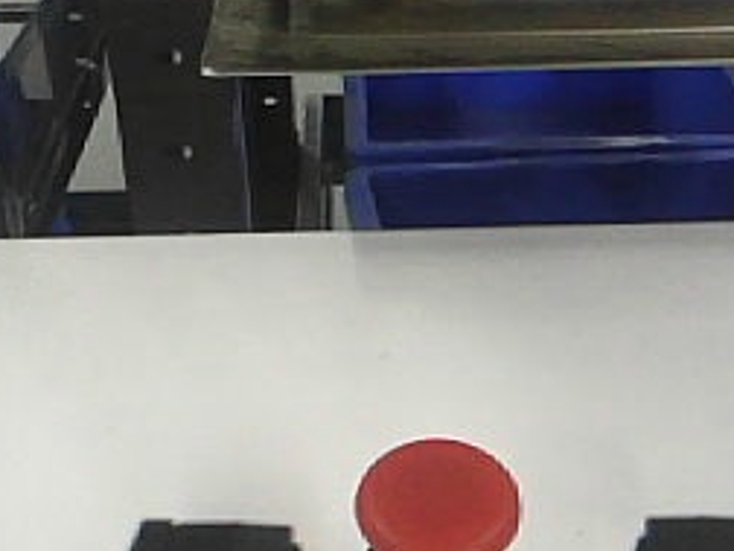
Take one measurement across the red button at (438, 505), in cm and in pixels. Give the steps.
True size ≈ 3.7 cm
Opposite edges: (356, 505), (519, 505)
Apparent size = 519 − 356 = 163 px
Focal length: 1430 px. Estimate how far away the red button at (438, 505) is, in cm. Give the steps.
Depth = focal length × true size / apparent size = 1430 × 3.7 / 163 = 32.5 cm
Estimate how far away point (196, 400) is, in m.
0.457
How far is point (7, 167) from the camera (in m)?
0.627
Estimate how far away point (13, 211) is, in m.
0.636
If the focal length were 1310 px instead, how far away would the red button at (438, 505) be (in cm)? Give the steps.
Depth = focal length × true size / apparent size = 1310 × 3.7 / 163 = 29.7 cm
